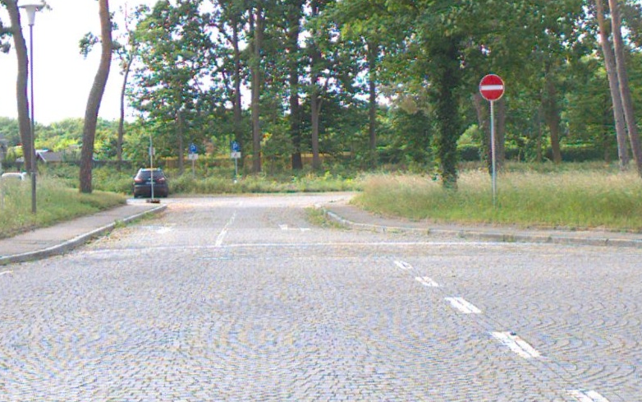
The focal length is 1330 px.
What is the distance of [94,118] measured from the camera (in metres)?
51.8

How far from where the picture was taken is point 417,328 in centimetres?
1213

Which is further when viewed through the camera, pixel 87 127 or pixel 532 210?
pixel 87 127

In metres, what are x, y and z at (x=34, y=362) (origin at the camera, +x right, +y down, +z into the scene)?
(-2.30, 1.23, 10.59)

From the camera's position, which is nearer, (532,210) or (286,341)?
(286,341)

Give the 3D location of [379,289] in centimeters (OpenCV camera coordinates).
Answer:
(69, 100, 1578)

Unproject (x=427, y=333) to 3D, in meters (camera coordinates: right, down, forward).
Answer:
(0.92, 1.10, 11.67)

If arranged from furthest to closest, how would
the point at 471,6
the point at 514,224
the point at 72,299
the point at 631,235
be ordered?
the point at 471,6 → the point at 514,224 → the point at 631,235 → the point at 72,299

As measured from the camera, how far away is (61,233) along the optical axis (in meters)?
30.6

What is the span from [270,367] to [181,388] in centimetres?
102

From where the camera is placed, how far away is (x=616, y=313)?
13.1m

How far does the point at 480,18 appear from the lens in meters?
37.9

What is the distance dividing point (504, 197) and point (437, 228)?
6.64 feet

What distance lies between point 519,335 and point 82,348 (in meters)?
3.76

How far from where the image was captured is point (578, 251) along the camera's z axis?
23.0 meters

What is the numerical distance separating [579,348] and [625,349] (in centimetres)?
37

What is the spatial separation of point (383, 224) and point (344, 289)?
16668 millimetres

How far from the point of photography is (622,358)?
1022cm

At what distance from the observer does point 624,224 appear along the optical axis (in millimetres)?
27195

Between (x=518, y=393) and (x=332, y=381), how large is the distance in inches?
50.5

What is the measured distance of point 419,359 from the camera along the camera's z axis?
1023 centimetres

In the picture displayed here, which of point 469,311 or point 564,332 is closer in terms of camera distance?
point 564,332

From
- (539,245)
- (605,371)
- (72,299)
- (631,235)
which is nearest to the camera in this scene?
(605,371)
